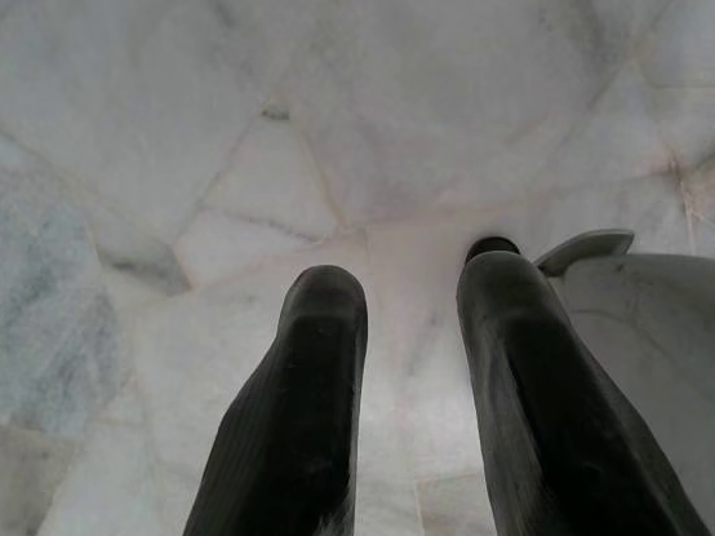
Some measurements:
- Is the marble floor seen at (154, 123) at less than 1.1 m from the camera? True or false?
- True.
- How far is the point at (576, 26) from me, looking through this camera? [metres]
- 0.580 m.
- Camera-to-point at (529, 202) range? [metres]
- 0.595 m.
- Determine whether the point at (403, 469) is located at a distance greater than 0.3 m from the camera. True or false?
- True.
- How far away does the point at (128, 57) sit from the point where this was shot? [metres]
- 0.634 m.
- Quick sanity check: the point at (423, 463) more than 0.39 m out from the camera? True or false?
- True.
